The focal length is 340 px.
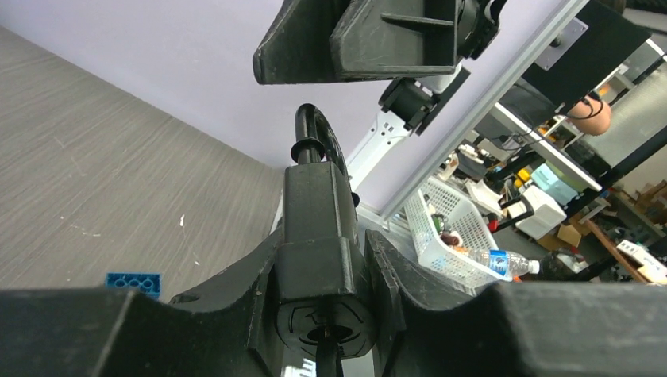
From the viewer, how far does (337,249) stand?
9.5cm

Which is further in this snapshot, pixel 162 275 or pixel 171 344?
pixel 162 275

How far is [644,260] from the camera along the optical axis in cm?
222.9

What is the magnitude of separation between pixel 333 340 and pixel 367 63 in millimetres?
105

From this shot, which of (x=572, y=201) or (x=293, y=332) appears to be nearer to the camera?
(x=293, y=332)

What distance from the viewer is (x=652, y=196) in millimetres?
4552

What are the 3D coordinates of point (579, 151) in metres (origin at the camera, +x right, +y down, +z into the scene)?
(3.055, -0.463, 4.223)

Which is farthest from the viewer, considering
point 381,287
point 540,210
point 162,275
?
point 540,210

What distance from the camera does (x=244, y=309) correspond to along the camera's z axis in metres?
0.070

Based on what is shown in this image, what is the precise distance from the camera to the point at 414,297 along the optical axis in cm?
7.1

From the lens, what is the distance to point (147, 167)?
63.4cm

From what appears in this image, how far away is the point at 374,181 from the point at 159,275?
22.53 inches

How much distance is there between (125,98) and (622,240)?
307.3 centimetres

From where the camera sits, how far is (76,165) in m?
0.553

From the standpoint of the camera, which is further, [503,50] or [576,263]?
[576,263]

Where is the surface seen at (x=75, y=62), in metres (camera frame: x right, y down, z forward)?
(-0.570, -0.279, 0.751)

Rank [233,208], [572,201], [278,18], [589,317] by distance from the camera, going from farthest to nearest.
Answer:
[572,201]
[233,208]
[278,18]
[589,317]

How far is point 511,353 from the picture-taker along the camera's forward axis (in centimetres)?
3.3

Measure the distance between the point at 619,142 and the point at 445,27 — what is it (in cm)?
519.1

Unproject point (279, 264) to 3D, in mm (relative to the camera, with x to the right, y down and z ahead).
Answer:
(-15, 21, 95)

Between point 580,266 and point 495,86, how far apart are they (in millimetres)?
2911

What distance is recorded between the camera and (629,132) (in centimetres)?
405.4

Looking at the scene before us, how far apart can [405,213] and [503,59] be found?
486 mm
